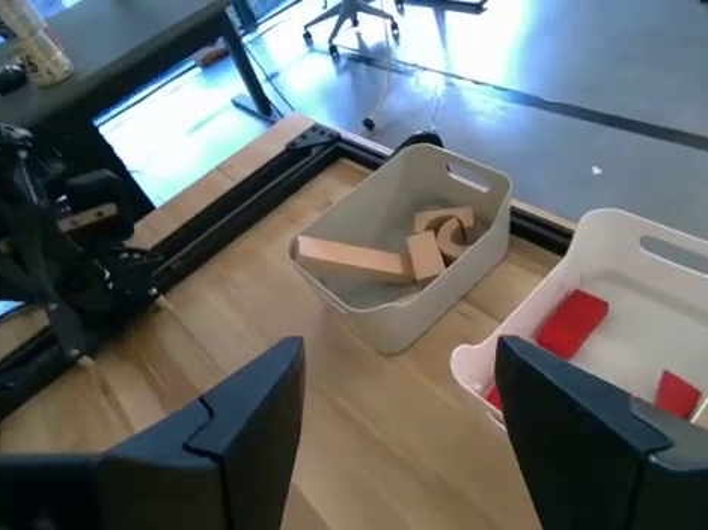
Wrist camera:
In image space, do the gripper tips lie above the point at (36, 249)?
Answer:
no
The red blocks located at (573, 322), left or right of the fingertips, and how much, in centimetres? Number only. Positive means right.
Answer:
17
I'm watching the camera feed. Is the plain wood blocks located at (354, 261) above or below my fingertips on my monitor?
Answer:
above
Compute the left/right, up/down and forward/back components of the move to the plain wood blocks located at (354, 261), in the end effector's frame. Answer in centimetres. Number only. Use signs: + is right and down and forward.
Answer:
(-2, 11, 37)
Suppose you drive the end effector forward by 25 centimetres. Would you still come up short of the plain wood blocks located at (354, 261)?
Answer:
yes
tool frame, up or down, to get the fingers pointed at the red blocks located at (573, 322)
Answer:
down
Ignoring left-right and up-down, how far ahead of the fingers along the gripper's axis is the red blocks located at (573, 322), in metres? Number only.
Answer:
0.28
